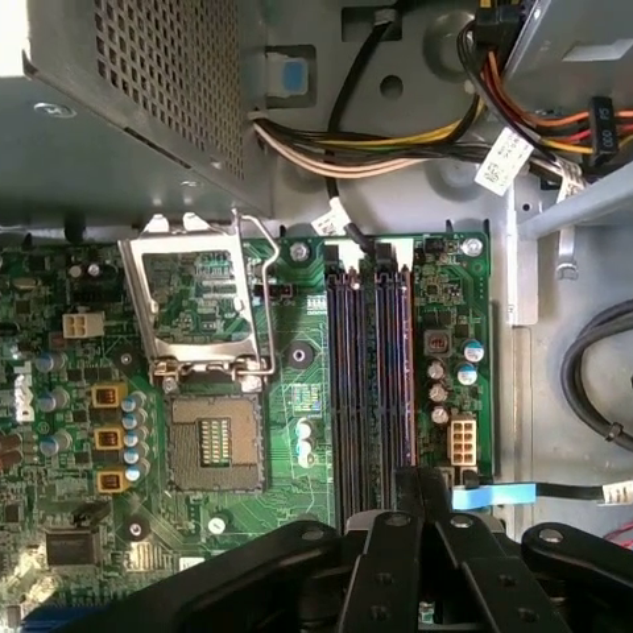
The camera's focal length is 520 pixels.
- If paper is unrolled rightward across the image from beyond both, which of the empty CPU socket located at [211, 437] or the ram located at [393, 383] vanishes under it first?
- the empty CPU socket
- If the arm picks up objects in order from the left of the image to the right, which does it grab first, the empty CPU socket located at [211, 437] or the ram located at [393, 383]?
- the empty CPU socket
